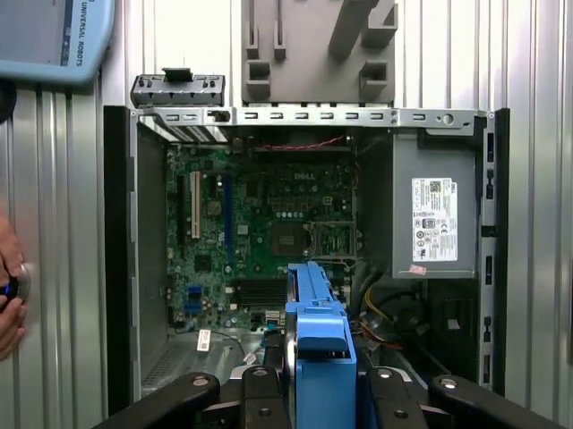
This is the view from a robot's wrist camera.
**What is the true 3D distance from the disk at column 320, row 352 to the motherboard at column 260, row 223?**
34.6cm.

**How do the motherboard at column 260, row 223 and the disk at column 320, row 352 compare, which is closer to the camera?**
The disk.

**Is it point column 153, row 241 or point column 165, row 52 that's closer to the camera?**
Point column 153, row 241.

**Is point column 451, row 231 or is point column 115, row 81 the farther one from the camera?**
Point column 115, row 81.

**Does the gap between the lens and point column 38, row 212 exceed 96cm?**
No.

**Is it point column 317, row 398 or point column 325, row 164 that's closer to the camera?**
Point column 317, row 398.

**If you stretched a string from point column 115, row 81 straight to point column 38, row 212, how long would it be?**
20.5cm.

